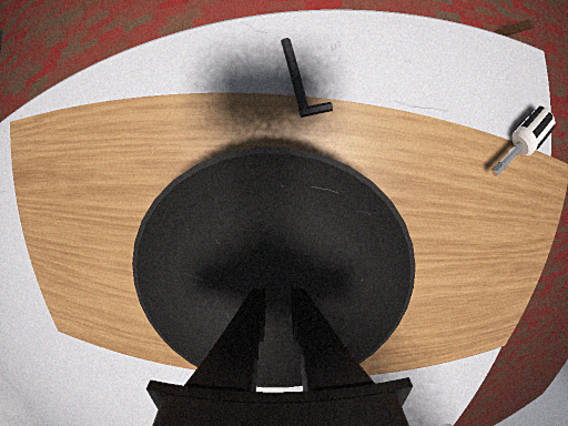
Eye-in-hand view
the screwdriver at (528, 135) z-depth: 12.5 centimeters
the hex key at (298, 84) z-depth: 13.4 centimeters
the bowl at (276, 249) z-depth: 16.6 centimeters
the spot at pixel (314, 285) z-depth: 17.4 centimeters
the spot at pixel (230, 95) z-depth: 14.0 centimeters
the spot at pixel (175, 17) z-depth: 83.2 centimeters
